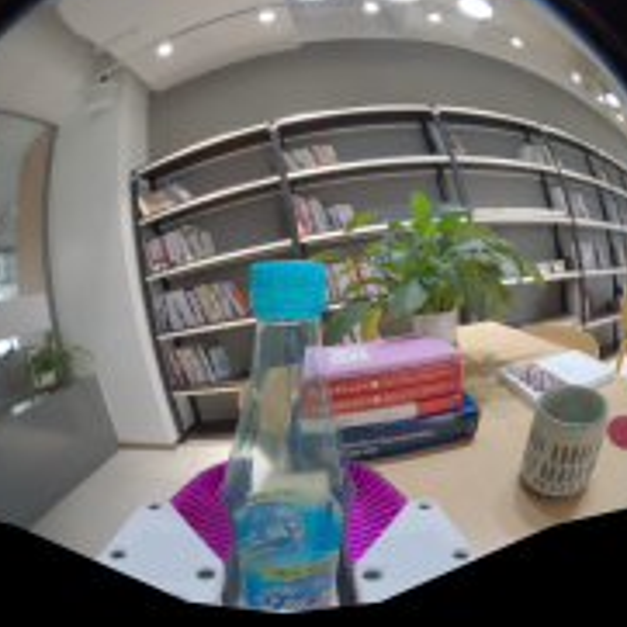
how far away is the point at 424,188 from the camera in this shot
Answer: 6.2 feet
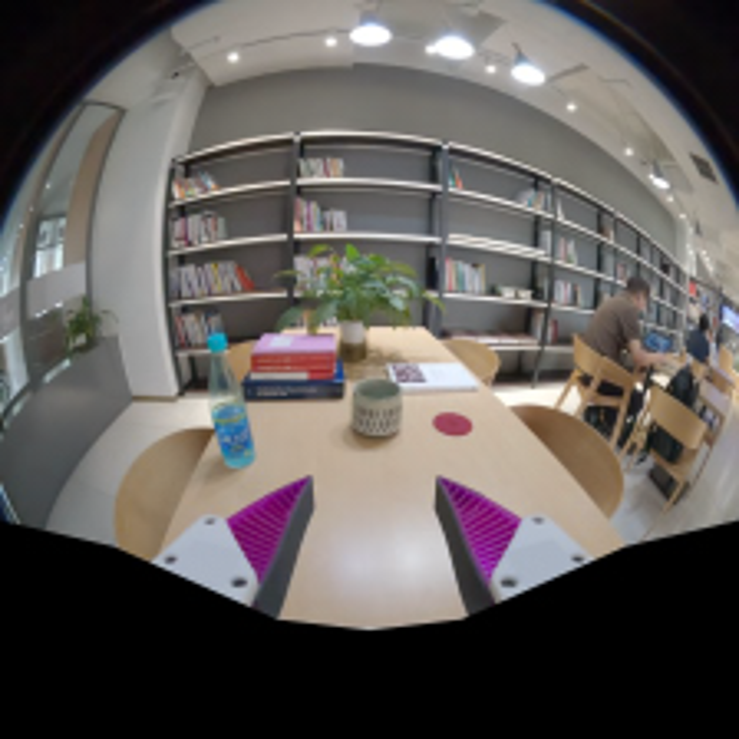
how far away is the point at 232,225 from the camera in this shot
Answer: 6.3 feet
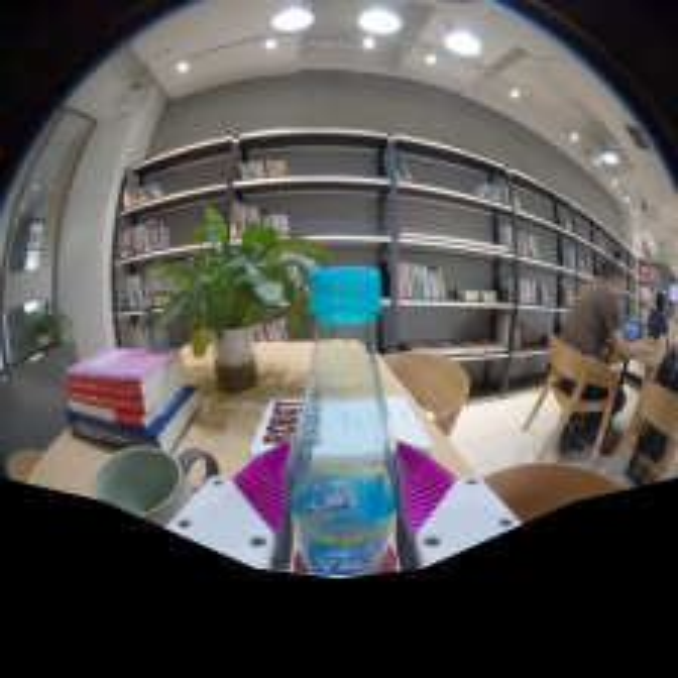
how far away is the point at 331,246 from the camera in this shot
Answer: 6.1 feet
